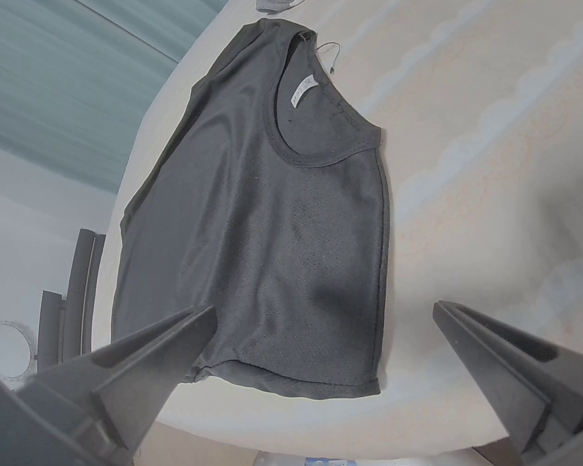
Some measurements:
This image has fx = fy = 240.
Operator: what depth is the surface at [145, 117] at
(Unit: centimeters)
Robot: 119.3 cm
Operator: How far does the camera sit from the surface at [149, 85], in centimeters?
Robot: 138.3 cm
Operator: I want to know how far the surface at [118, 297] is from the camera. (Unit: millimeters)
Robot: 439 mm
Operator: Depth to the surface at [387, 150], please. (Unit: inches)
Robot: 4.9 in
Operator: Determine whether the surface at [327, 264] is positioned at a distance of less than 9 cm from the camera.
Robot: nope
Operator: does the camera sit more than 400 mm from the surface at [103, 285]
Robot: yep
